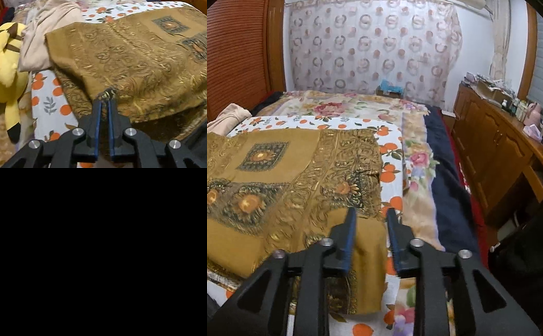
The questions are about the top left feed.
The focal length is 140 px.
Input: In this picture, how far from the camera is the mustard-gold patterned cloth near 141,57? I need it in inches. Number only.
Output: 10.5
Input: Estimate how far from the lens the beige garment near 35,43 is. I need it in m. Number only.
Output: 0.302
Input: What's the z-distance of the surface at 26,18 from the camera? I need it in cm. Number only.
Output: 93.1
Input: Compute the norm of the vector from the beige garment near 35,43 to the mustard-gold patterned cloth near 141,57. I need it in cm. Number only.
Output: 24.5
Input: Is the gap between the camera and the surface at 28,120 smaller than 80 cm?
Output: Yes.
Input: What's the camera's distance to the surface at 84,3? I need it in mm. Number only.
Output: 1149
